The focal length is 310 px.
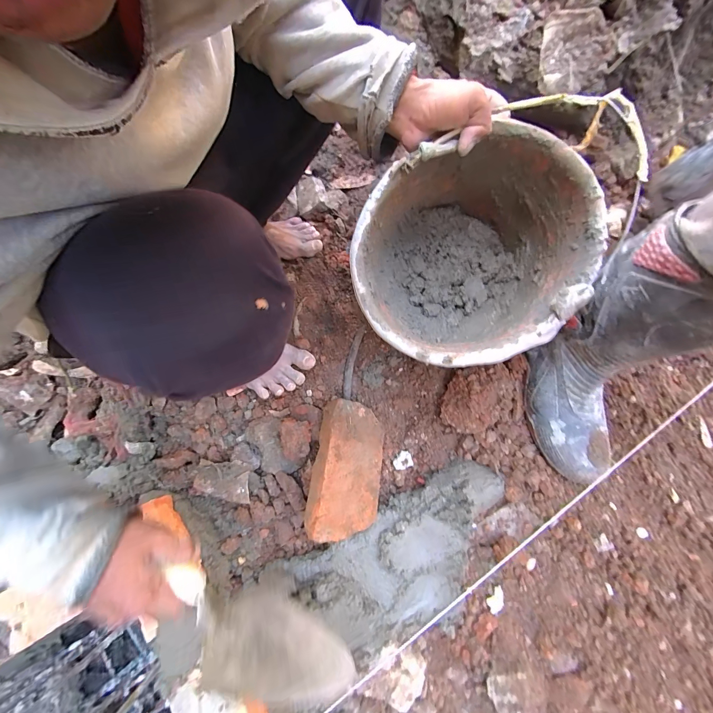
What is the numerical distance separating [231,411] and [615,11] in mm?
840

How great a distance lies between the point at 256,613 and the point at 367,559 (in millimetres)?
169

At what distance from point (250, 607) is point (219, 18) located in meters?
0.48

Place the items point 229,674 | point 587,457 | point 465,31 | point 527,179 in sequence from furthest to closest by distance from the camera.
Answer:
1. point 465,31
2. point 587,457
3. point 527,179
4. point 229,674

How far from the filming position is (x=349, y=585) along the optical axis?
43.9 centimetres

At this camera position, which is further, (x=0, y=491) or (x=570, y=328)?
(x=570, y=328)

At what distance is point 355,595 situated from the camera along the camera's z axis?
1.415 ft

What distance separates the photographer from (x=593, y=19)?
46.1 cm

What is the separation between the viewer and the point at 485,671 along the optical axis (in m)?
0.44

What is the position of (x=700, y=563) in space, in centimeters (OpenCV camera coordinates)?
(50.2, 30.3, 45.6)

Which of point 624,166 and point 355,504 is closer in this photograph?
point 355,504

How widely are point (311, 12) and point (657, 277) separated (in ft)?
1.32

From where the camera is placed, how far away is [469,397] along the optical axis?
48.9 centimetres

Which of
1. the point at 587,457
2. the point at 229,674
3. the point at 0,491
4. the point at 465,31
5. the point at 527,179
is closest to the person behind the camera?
the point at 0,491

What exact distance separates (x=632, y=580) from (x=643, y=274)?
1.476 feet

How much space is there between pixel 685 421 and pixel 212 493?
30.19 inches

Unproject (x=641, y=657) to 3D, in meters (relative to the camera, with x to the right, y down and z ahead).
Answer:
(0.388, 0.411, 0.425)

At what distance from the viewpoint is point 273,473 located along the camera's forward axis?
19.84 inches

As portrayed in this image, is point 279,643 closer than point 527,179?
Yes

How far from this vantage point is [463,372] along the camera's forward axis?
52.1 cm

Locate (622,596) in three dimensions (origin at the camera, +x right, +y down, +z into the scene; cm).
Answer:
(38.5, 34.8, 45.2)

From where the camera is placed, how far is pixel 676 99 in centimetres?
56.6

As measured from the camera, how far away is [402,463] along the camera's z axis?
20.13 inches
